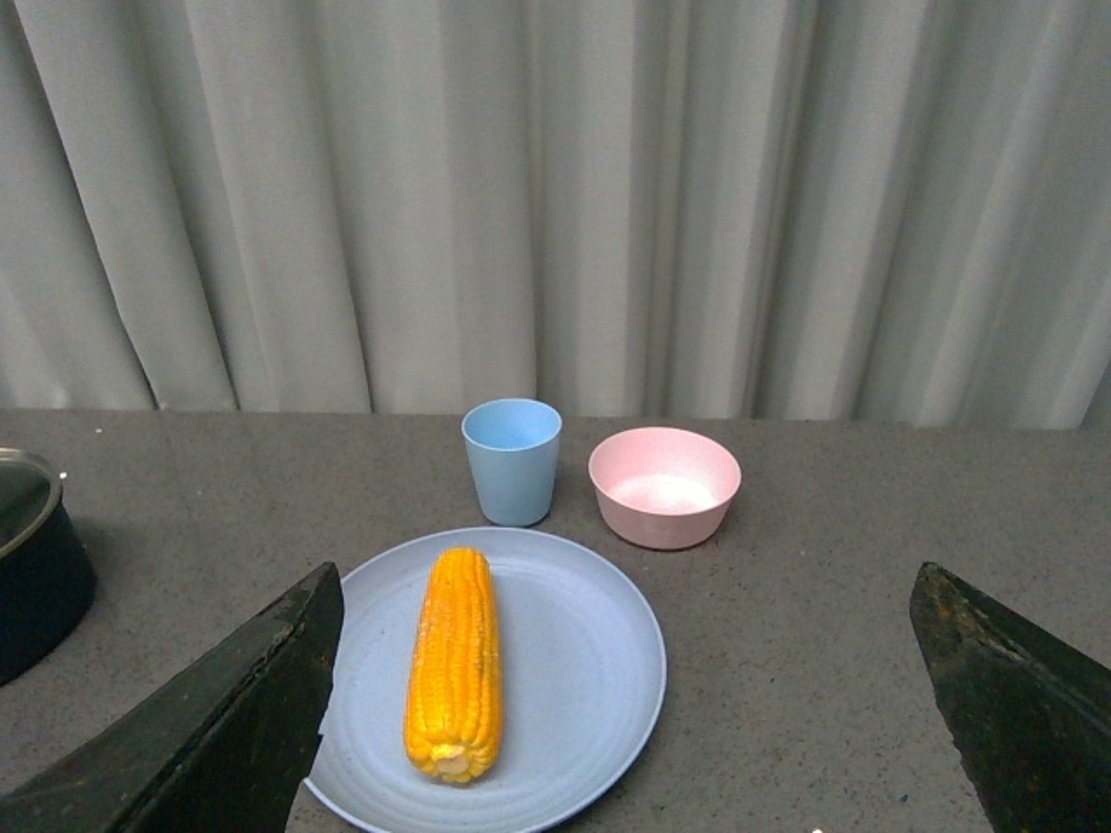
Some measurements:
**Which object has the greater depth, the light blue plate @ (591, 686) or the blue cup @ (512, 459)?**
the blue cup

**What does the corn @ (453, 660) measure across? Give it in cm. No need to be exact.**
about 5 centimeters

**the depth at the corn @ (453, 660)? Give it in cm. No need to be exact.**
about 38 centimeters

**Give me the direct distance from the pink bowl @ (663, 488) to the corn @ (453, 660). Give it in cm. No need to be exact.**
about 27 centimeters

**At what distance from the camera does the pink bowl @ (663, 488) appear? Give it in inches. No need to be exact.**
about 23 inches

